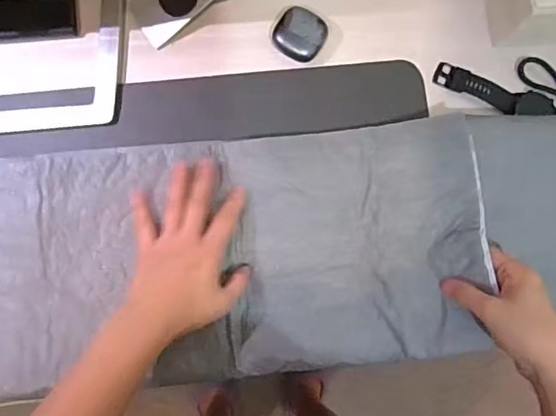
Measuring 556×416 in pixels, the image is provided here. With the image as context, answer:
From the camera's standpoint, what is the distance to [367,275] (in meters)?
0.498

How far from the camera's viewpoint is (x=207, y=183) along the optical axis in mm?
496

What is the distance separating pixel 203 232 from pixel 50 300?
0.526 ft

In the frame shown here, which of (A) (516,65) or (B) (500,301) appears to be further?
(A) (516,65)

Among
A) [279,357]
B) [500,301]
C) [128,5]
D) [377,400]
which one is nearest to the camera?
[500,301]

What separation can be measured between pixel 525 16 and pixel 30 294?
21.34 inches

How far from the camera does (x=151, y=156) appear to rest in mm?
512

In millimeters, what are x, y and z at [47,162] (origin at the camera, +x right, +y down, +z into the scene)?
(-223, -44, 503)

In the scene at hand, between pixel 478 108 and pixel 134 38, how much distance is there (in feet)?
1.208

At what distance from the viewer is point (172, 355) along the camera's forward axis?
48.6cm

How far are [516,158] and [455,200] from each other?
0.077m

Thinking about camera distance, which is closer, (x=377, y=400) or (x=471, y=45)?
(x=471, y=45)

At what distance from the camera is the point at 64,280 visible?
497mm

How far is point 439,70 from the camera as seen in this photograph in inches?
21.52

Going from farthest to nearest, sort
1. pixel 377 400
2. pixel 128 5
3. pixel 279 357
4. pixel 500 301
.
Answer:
1. pixel 377 400
2. pixel 128 5
3. pixel 279 357
4. pixel 500 301

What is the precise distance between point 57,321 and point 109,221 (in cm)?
10.6

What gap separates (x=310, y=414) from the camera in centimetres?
100.1

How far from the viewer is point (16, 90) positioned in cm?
53.2

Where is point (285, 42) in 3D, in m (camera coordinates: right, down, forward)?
(0.008, -0.172, 0.530)

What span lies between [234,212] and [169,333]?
13.0 centimetres

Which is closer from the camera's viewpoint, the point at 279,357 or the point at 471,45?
the point at 279,357

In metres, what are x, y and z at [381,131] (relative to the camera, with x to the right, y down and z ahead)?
(0.104, -0.077, 0.512)

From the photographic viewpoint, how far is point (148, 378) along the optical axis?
0.477 metres
